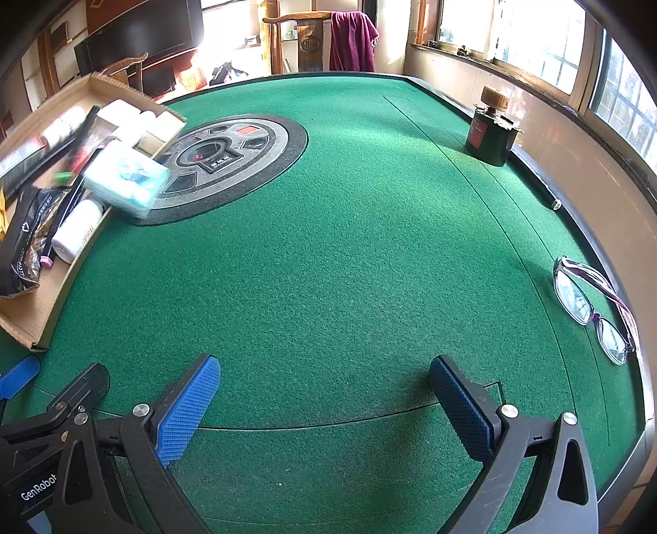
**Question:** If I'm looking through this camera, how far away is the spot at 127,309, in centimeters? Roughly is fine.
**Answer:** Estimated at 13 centimeters.

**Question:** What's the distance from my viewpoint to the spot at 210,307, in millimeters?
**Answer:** I'd estimate 131 millimeters.

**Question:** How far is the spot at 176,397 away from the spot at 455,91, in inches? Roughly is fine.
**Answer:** About 69 inches apart.

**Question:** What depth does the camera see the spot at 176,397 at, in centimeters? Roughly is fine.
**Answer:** It's roughly 7 centimeters from the lens.

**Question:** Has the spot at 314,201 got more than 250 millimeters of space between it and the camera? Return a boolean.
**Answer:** False

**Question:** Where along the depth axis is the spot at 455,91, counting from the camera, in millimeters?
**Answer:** I'd say 1042 millimeters.

